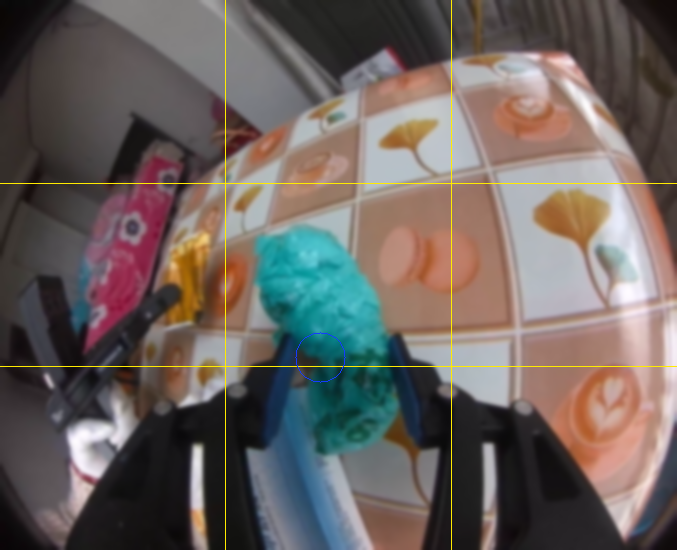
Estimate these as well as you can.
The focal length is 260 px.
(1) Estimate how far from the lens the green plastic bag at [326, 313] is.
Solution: Estimated at 10.5 centimeters.
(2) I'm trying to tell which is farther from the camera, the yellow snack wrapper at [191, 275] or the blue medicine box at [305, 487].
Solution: The yellow snack wrapper is more distant.
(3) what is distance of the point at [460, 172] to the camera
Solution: It's about 14.9 centimeters away.
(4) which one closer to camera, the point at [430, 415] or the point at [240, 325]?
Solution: The point at [430, 415] is closest.
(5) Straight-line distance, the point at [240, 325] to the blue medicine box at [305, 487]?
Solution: The distance is about 14.5 centimeters.
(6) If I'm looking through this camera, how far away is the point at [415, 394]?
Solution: Estimated at 7.6 centimeters.
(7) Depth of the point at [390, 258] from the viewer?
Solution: 15.6 centimeters, roughly.
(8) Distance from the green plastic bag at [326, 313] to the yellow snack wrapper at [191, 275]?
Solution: My estimate is 16.6 centimeters.
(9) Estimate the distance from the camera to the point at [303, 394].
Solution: 13.0 centimeters from the camera.
